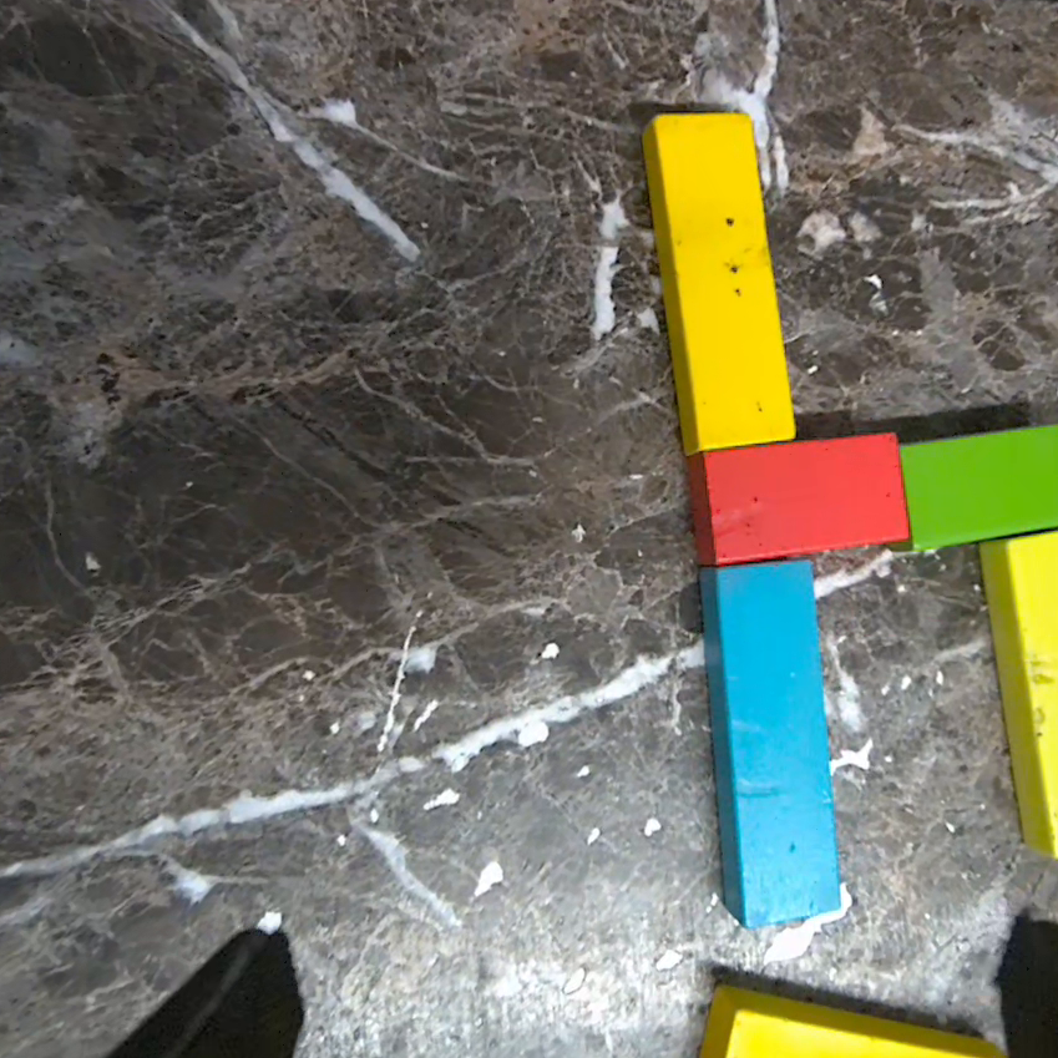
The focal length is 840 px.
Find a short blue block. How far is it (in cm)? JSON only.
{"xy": [760, 597], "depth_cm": 22.9}
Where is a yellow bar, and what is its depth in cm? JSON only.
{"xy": [702, 146], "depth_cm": 23.8}
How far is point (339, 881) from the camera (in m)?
0.211
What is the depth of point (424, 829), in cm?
21.7
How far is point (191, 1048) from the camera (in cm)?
7.5
